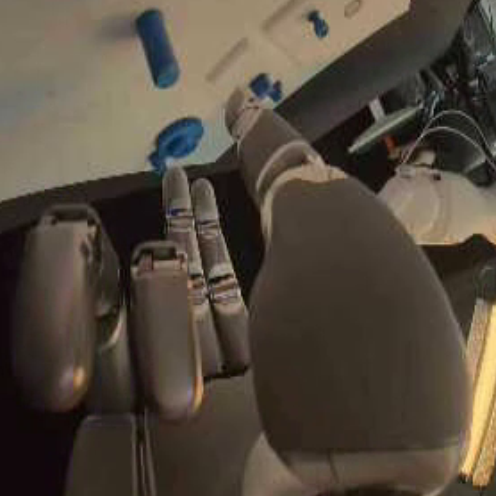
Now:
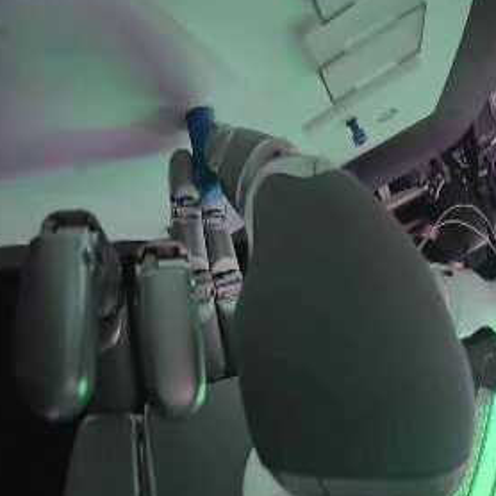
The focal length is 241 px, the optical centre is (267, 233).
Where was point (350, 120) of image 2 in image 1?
[311, 14]
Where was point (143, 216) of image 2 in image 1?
[118, 144]
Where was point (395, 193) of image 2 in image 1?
[389, 113]
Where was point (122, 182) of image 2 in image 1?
[93, 108]
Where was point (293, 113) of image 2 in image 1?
[248, 10]
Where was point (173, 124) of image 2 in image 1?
[130, 37]
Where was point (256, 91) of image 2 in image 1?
out of view
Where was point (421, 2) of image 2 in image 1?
out of view
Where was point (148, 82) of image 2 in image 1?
[100, 1]
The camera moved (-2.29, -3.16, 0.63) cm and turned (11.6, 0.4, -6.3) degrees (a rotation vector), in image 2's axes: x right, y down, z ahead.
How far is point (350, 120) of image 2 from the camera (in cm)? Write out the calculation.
Same point in image 1: (311, 14)
Lens distortion: too large to triangulate
Depth by eye ~ 20.5 cm
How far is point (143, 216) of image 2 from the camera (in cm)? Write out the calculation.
Same point in image 1: (118, 144)
Lens distortion: too large to triangulate
Depth by eye ~ 22.6 cm
